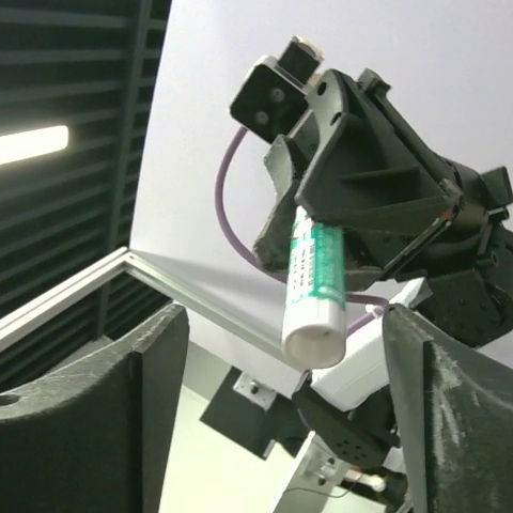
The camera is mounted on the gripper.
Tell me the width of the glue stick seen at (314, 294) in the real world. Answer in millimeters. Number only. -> 18
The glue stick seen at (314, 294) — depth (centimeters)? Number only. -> 14.3
